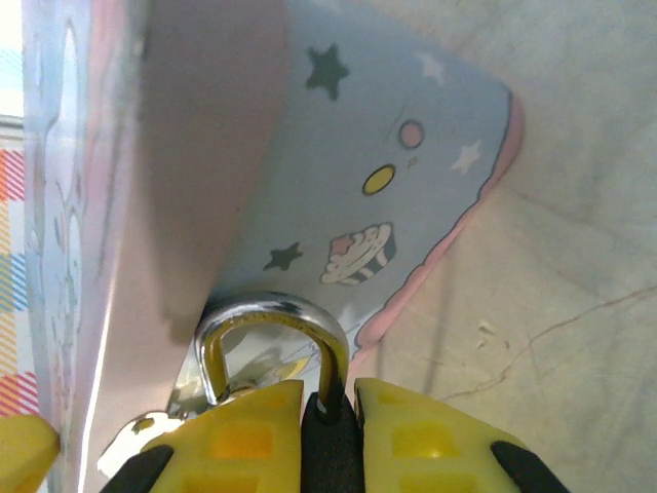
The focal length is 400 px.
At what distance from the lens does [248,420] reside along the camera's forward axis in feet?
0.23

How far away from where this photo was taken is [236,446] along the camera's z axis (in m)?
0.07

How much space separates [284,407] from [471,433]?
0.03 metres

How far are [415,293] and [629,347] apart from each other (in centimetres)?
4.7

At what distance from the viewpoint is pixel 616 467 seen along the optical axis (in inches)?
2.83

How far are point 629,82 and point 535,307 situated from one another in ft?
0.14

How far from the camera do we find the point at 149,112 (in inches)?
1.84

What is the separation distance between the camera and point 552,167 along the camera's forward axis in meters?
0.08

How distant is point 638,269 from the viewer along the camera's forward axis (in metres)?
0.07

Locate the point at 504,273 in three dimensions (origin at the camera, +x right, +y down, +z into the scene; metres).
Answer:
(0.039, 0.006, 0.086)

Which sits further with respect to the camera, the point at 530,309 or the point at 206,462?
the point at 530,309

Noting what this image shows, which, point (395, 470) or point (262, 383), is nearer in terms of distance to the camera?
point (395, 470)

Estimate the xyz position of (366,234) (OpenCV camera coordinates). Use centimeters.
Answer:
(0.8, -0.3, 7.6)

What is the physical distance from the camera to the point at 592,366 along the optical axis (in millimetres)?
74

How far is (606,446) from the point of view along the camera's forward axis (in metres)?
0.07

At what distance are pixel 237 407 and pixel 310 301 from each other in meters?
0.02

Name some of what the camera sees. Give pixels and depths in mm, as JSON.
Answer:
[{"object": "padlock", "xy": [270, 304], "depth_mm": 72}]
